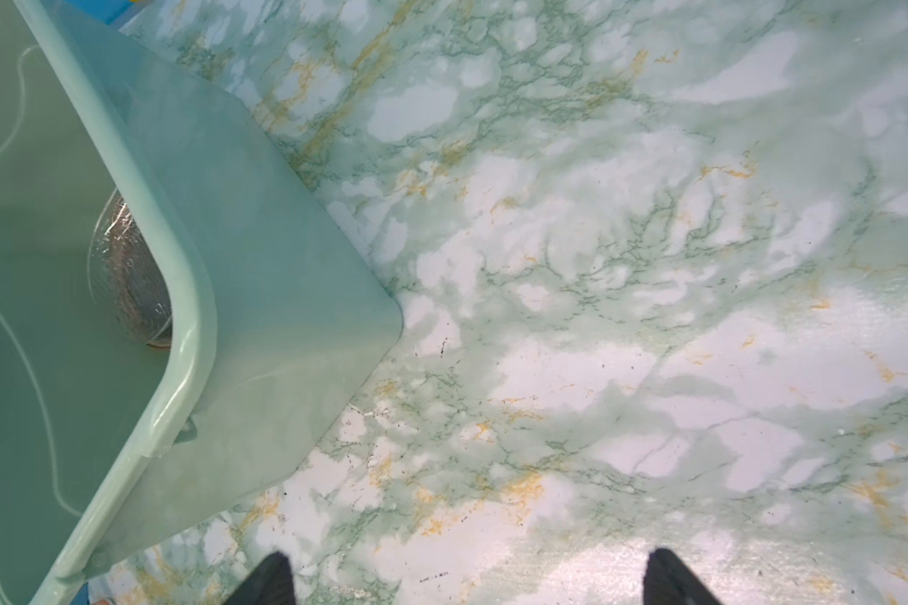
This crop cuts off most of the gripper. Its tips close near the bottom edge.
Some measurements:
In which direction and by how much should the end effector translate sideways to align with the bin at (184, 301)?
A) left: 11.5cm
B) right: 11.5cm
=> A
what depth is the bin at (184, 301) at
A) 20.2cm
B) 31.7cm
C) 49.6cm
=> A
